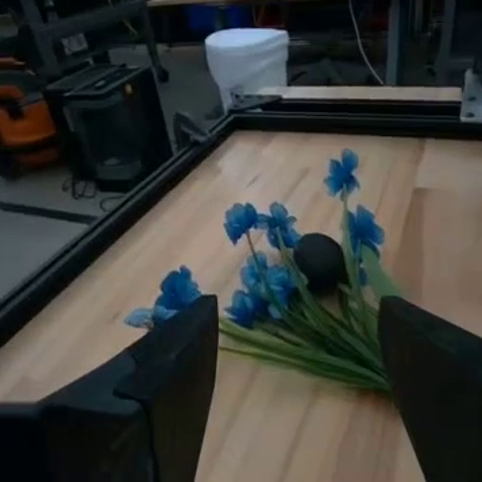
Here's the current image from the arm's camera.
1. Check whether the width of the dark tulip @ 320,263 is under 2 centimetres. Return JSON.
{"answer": false}
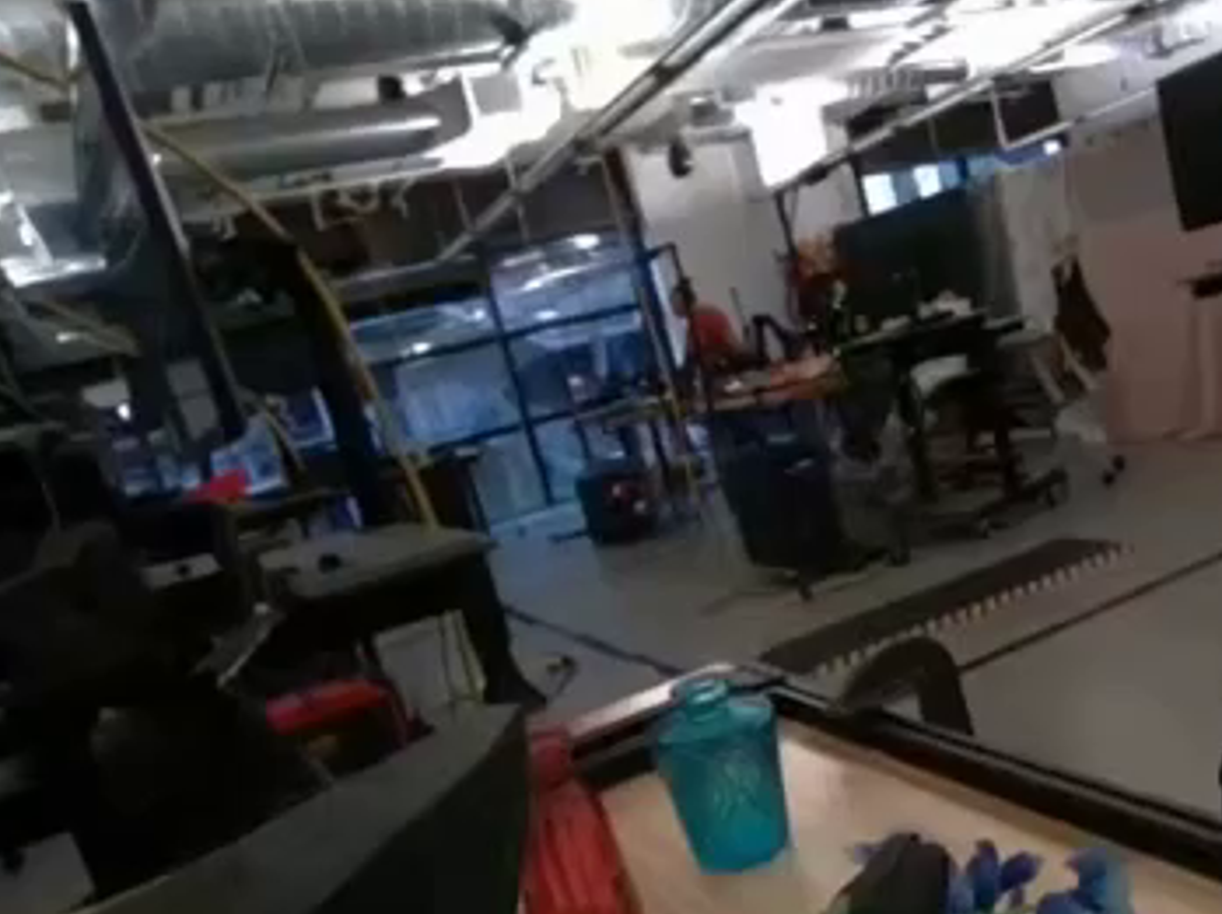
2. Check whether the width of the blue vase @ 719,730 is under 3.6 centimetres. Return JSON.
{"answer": false}
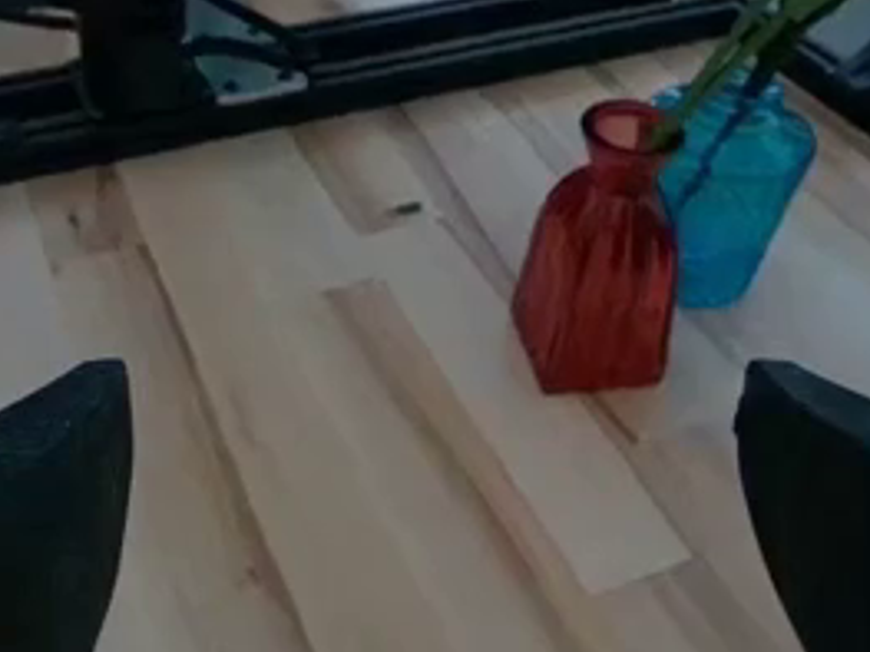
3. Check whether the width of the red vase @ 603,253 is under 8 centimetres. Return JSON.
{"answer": true}
